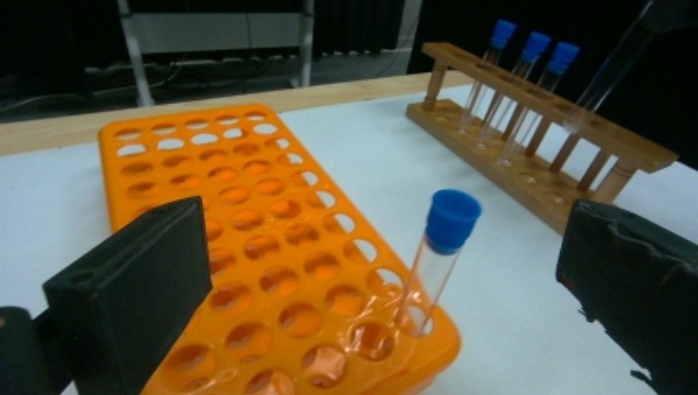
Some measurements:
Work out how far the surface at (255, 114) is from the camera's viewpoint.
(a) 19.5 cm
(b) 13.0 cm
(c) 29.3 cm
(c)
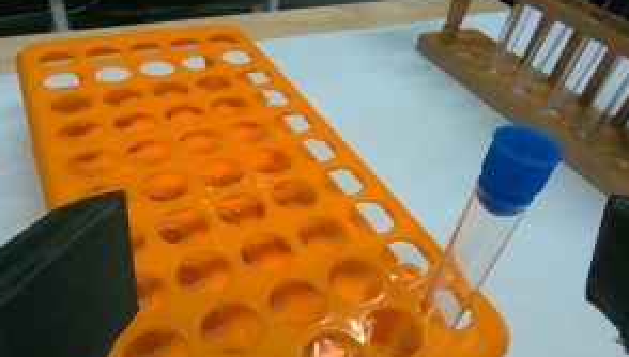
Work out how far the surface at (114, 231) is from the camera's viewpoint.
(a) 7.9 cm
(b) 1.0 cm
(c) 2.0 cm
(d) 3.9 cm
(a)
